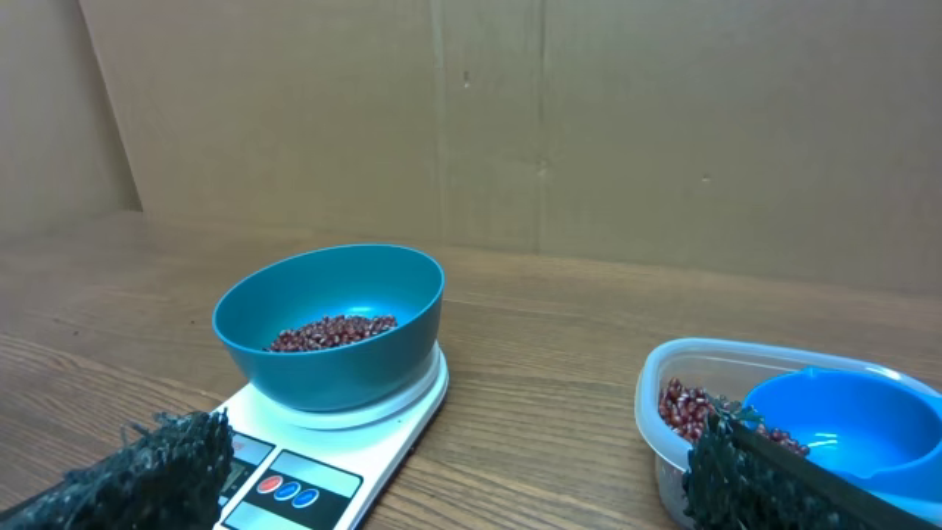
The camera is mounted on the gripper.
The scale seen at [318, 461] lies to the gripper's left.
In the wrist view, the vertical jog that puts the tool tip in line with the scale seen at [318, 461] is 176 mm down.
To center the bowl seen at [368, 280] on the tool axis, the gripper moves 91 mm left and 124 mm down.
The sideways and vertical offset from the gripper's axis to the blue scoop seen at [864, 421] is 230 mm right and 127 mm down.
